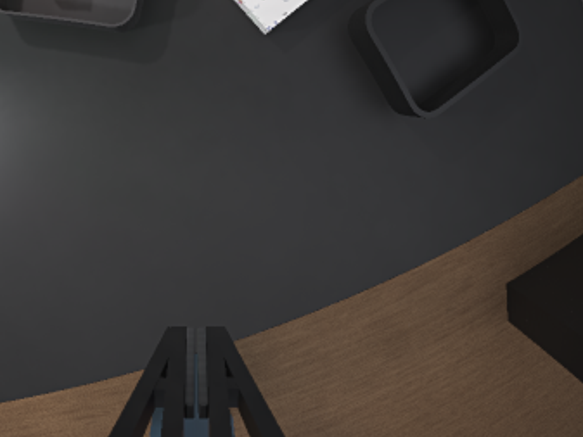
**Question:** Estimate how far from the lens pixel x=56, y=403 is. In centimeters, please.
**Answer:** 134.7

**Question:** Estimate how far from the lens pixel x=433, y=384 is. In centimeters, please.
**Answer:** 168.5

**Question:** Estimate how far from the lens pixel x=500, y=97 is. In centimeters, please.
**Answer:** 43.4

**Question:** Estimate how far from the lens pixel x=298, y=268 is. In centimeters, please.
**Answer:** 43.1

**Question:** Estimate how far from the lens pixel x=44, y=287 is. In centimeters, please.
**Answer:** 37.9

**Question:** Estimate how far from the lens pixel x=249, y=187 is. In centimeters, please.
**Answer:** 39.7

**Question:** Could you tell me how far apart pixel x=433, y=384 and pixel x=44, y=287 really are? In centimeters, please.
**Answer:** 169.3

